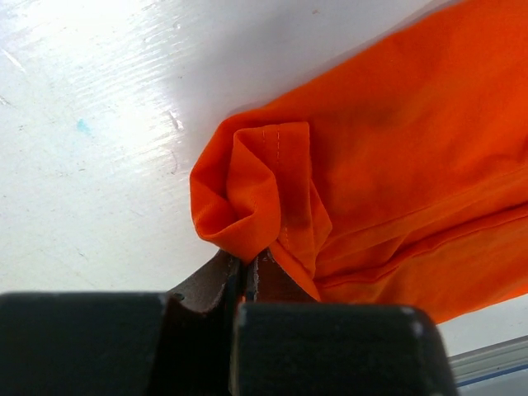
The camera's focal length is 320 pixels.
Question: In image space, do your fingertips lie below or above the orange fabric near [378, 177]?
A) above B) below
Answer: B

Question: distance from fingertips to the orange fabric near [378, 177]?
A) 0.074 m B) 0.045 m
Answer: A

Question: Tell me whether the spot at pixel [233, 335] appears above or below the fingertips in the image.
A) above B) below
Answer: B

